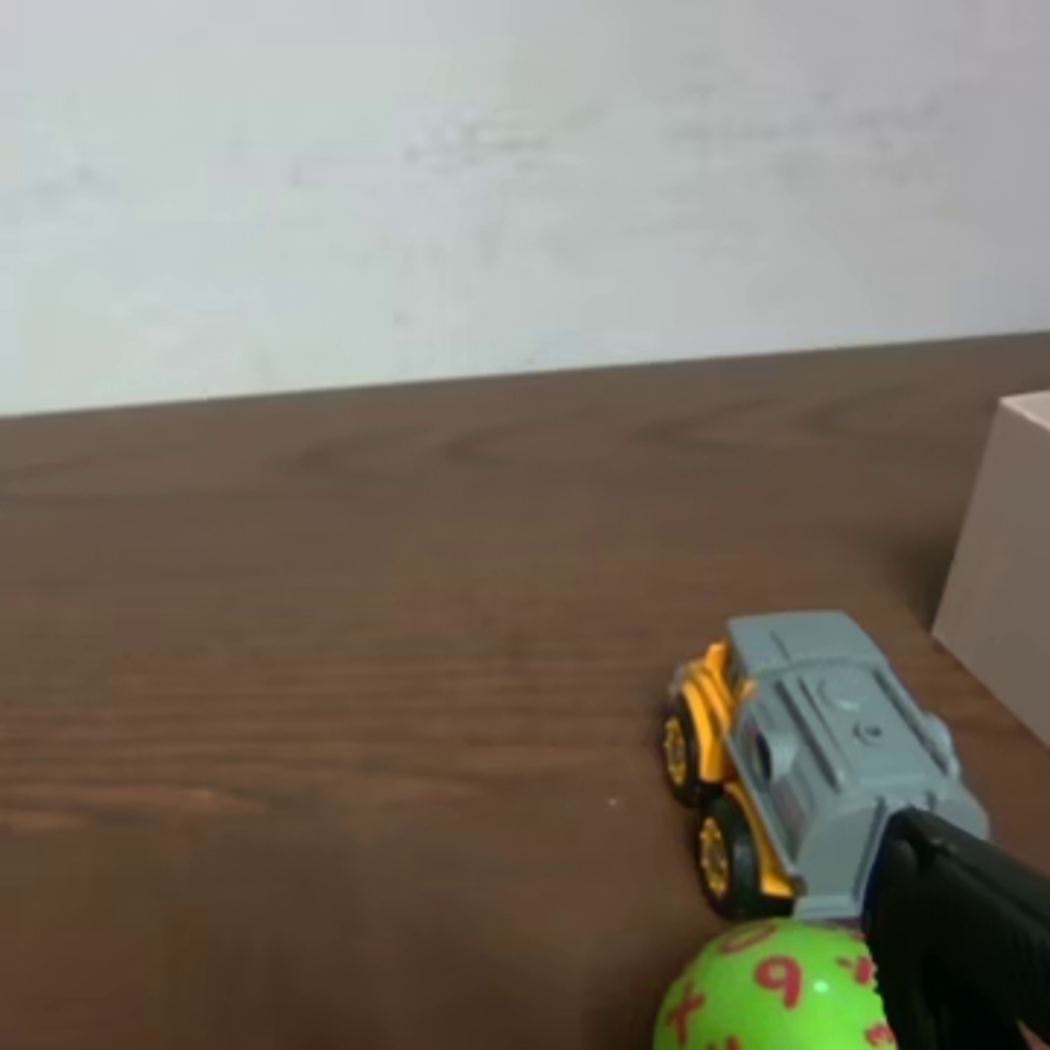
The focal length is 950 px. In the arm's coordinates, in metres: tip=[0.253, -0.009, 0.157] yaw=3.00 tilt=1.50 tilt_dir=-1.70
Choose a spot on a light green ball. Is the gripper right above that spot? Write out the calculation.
Light green ball: at (774, 993)
Going straight down, the gripper lands: below the picture
Offset right in the picture ≈ 0.070 m
Offset up in the picture ≈ 0.049 m
Picture right, in the arm's axes = (cos(yaw), sin(yaw)) = (cos(3.00), sin(3.00)) = (-0.990, 0.141)
Picture up, in the arm's axes = (-sin(yaw), cos(yaw)) = (-0.141, -0.990)
Move = offset right * picture right + offset up * picture up = 0.070 * (-0.990, 0.141) + 0.049 * (-0.141, -0.990) = (-0.076, -0.039) m
Goal = tip + move = (0.253, -0.009) + (-0.076, -0.039) = (0.177, -0.048) m
Distance to move = sqrt((-0.076)^2 + (-0.039)^2) = 0.085 m
Lined up (within 0.02 m)? 0.085 >= 0.02, so no
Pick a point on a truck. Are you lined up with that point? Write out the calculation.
Truck: at (806, 748)
Going straight down, the gripper lands: below the picture
Offset right in the picture ≈ 0.098 m
Offset up in the picture ≈ 0.113 m
Picture right, in the arm's axes = (cos(yaw), sin(yaw)) = (cos(3.00), sin(3.00)) = (-0.990, 0.141)
Picture up, in the arm's axes = (-sin(yaw), cos(yaw)) = (-0.141, -0.990)
Move = offset right * picture right + offset up * picture up = 0.098 * (-0.990, 0.141) + 0.113 * (-0.141, -0.990) = (-0.113, -0.098) m
Goal = tip + move = (0.253, -0.009) + (-0.113, -0.098) = (0.140, -0.107) m
Distance to move = sqrt((-0.113)^2 + (-0.098)^2) = 0.150 m
Lined up (within 0.02 m)? 0.150 >= 0.02, so no
